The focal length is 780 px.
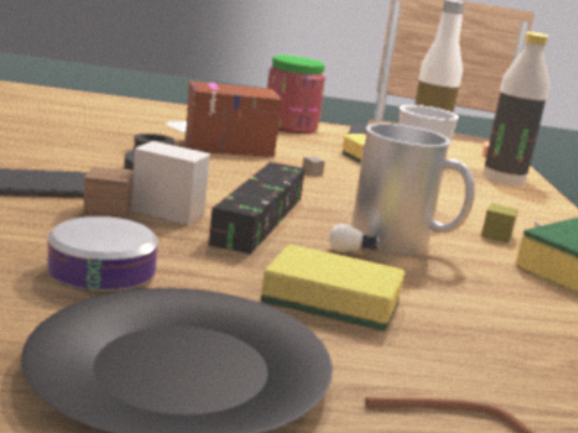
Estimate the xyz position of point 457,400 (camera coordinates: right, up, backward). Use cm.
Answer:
(11.3, -12.3, -51.0)

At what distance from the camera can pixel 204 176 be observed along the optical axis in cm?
78.8

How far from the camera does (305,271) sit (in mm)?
631

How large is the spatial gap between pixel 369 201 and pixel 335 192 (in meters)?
0.18

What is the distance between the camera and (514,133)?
3.524 feet

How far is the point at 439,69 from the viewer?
3.647ft

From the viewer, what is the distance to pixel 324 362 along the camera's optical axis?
0.52 m

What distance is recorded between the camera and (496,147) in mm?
1093

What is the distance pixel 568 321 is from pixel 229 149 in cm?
53.1

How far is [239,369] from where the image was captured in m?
0.52

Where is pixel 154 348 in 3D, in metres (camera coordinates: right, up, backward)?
(-0.091, -0.090, -0.535)

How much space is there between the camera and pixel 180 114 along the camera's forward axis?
4.060 ft

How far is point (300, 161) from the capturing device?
3.498ft

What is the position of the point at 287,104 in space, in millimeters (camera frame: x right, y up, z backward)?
(-1, 170, -1199)
